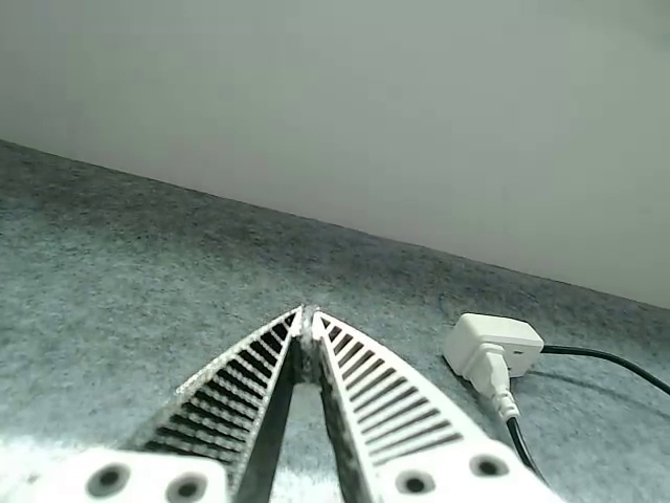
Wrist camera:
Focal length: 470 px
**Question:** Pick the farther one: the spot at pixel [528, 26] or the spot at pixel [398, 333].
**Answer:** The spot at pixel [528, 26].

**Question:** Please compute the straight-line distance between the white socket block at [508, 329] and the spot at pixel [51, 363].
**Answer:** About 20.8 centimeters.

**Question:** How far is the white socket block at [508, 329] from where the picture was taken?
**Answer:** About 24.8 centimeters.

**Question:** What's the distance from my viewpoint to the spot at pixel [51, 363]?
**Answer:** About 17.4 centimeters.

**Question:** distance the spot at pixel [91, 441] and the spot at pixel [570, 181]
**Answer:** About 37.3 centimeters.

**Question:** How far is the spot at pixel [528, 26] located from the spot at pixel [75, 357]?
**Answer:** About 33.4 centimeters.

**Question:** What's the camera depth reading for the spot at pixel [609, 340]?
**Answer:** About 34.8 centimeters.

